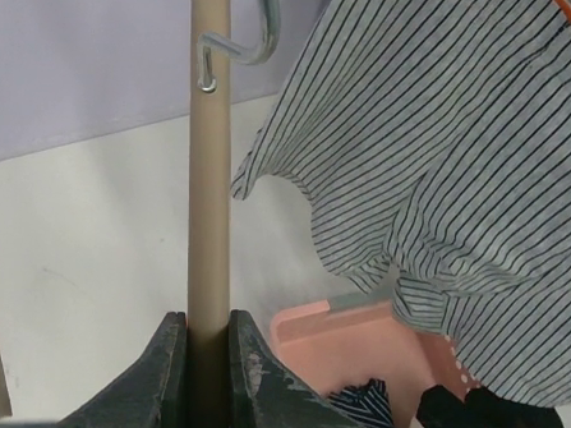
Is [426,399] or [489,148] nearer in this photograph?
[489,148]

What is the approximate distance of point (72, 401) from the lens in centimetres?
51.4

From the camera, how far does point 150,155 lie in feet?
2.19

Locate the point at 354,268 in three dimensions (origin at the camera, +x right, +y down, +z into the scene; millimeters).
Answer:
(53, 44, 444)

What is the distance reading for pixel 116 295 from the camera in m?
0.57

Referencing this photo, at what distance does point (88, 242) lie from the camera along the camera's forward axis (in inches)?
23.42

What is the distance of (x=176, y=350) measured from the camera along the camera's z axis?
0.358 feet

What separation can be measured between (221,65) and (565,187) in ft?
0.76

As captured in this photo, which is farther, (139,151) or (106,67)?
(139,151)

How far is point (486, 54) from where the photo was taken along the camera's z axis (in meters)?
0.30

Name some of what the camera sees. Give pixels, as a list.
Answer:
- tan wooden hanger rod [208,171]

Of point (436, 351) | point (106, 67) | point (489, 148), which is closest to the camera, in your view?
point (489, 148)

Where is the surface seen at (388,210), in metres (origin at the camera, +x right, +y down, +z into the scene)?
(0.071, -0.002, 0.399)

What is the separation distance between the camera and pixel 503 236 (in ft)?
1.09

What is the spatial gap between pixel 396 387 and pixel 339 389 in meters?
0.07

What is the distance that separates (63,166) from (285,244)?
27.8 cm

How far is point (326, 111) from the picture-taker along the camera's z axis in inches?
14.23

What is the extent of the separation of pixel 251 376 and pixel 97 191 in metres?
0.57
